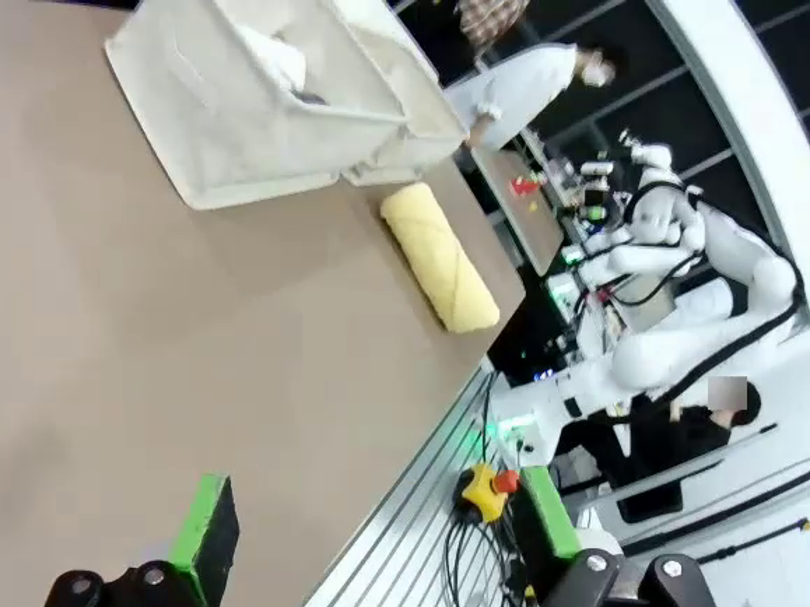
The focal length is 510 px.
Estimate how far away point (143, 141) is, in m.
0.403
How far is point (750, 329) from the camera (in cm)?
77.6
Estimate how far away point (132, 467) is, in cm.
28.8
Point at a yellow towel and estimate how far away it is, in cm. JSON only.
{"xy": [439, 259], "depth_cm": 67.8}
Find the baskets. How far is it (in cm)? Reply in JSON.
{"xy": [237, 126], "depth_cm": 37.5}
